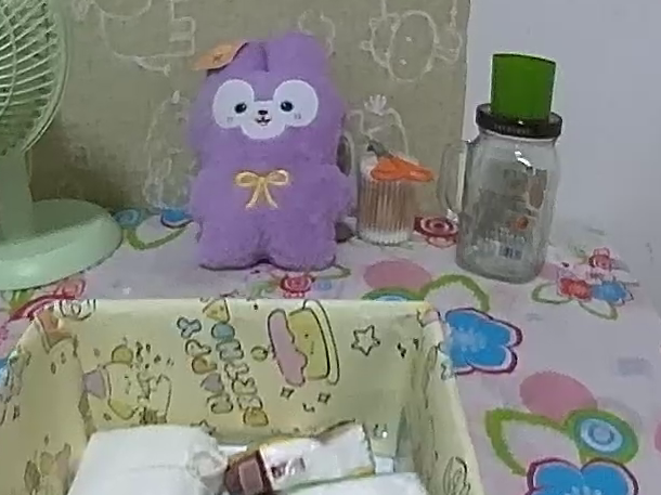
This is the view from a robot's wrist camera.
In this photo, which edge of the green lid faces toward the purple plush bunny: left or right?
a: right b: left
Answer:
b
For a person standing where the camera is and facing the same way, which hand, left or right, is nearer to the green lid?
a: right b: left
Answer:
a
